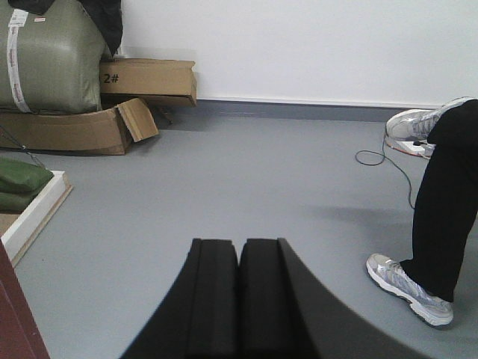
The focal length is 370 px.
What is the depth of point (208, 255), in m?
0.107
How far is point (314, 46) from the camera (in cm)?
215.6
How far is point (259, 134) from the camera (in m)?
2.226
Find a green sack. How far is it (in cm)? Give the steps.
Position in the image: (22, 179)
Edge pixels: (26, 163), (26, 206)
Size in the image = 206 − 163 = 43 px
Physical size ≈ 18.5 cm
Depth = focal length × physical size / size in the image = 370 × 18.5 / 43 = 159.2 cm
